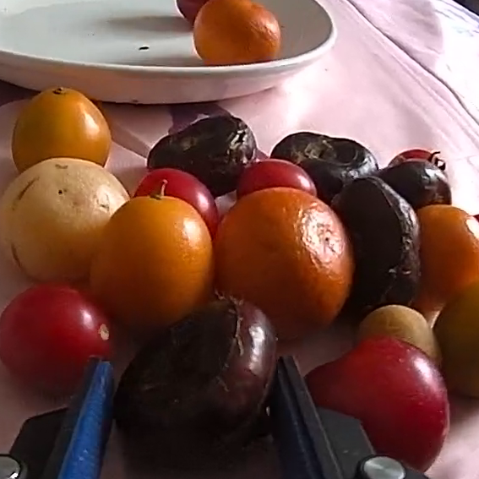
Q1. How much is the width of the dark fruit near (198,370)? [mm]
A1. Somewhere near 31 millimeters.

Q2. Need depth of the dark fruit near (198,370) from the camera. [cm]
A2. I'd say 10.9 centimeters.

